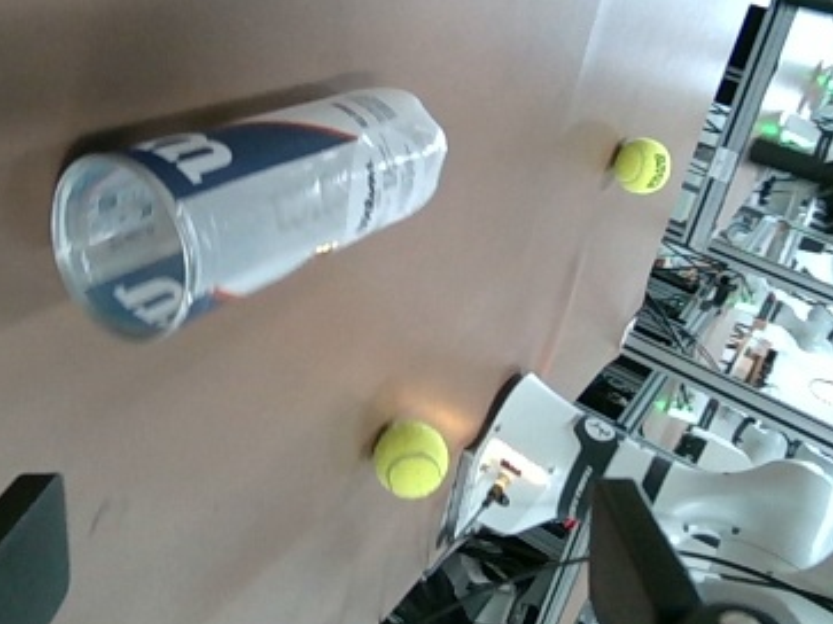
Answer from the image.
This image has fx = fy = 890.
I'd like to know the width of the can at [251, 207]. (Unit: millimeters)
Around 71 millimeters, I'd say.

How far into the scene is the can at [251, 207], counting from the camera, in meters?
It's about 0.363 meters away.

